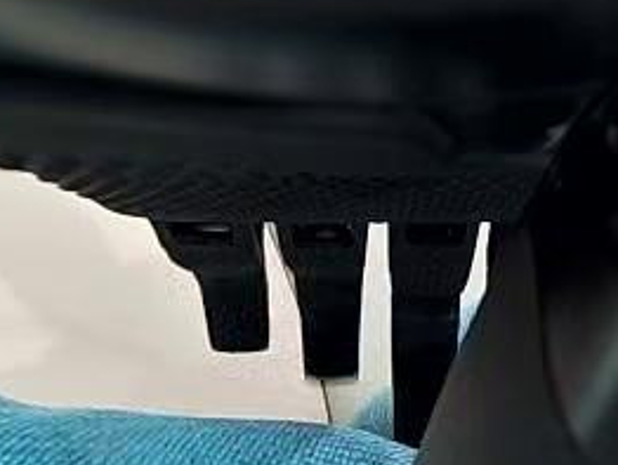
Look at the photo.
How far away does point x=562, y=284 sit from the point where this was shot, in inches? 2.5 inches
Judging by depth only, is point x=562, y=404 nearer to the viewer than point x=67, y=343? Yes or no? yes
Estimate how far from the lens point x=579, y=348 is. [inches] 2.4 inches
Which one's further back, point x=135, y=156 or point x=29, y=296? point x=29, y=296
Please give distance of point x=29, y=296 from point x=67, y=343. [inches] 0.6 inches
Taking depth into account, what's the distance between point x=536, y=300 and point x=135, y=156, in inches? 1.6 inches
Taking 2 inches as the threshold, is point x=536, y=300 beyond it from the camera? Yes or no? yes
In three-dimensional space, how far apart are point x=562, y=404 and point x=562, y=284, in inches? 0.4 inches
